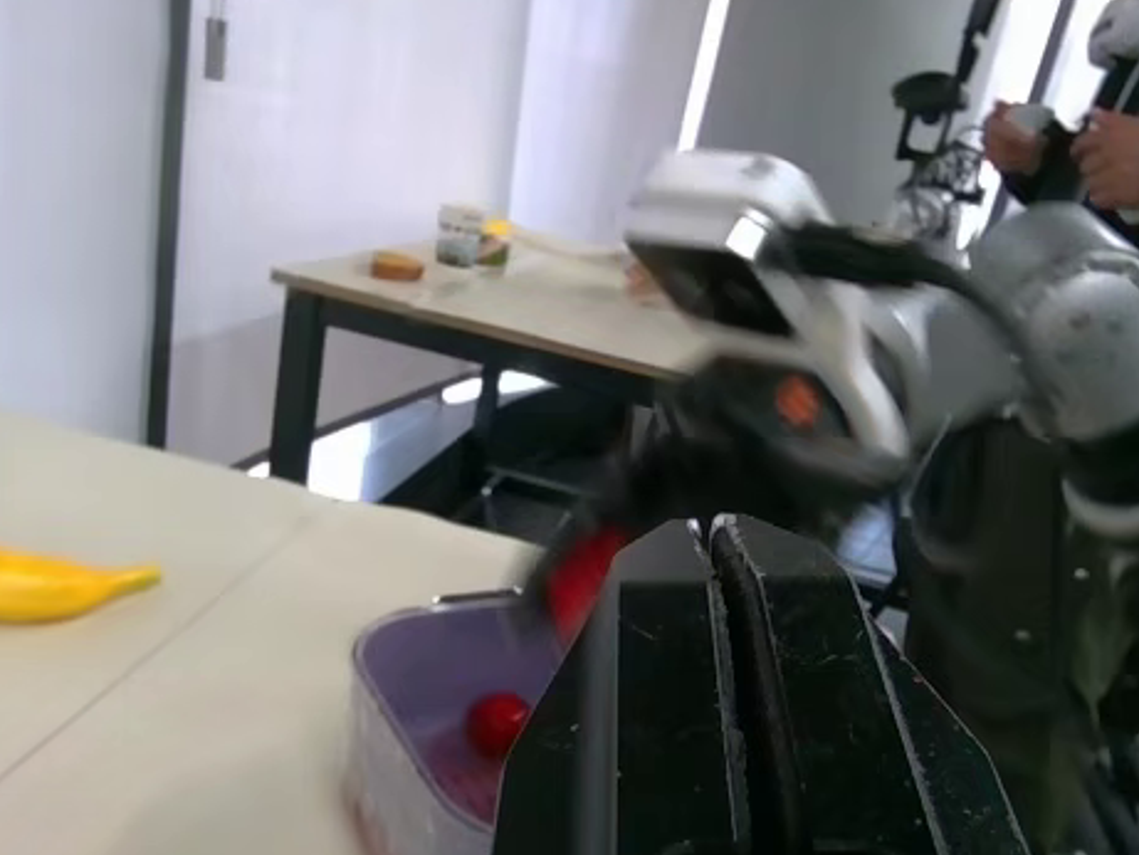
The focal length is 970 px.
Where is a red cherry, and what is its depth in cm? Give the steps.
Location: (497, 717)
Edges: (477, 747), (514, 695)
Size in pixels = √((514 - 477)² + (747 - 695)²) = 64 px
Real size ≈ 2.7 cm
Depth = focal length · real size / size in pixels = 970 · 2.7 / 64 = 40.9 cm
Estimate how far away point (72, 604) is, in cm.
48.0
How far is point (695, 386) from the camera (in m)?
0.239
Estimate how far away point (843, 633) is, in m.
0.070
